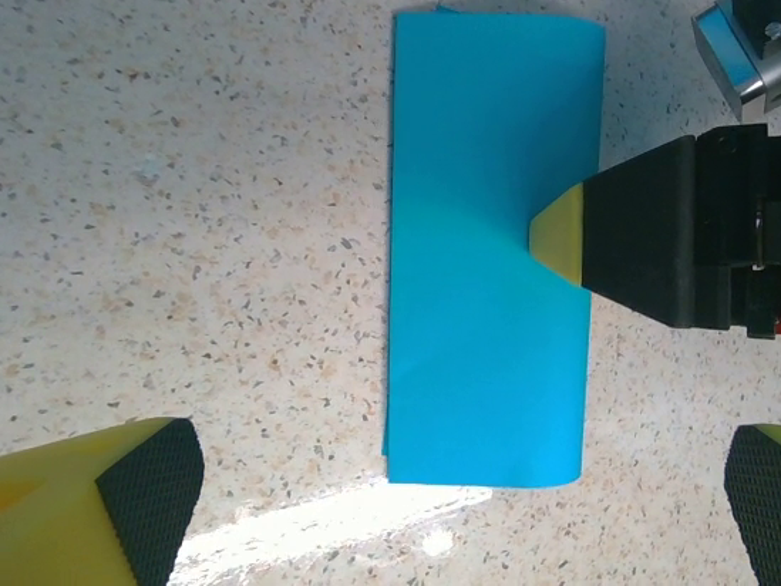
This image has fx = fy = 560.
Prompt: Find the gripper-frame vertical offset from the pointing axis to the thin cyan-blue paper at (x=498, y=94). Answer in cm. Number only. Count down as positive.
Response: -2.1

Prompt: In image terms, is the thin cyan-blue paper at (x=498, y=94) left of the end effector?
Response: No.

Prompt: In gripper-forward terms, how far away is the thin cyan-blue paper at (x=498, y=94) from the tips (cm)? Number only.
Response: 17.7

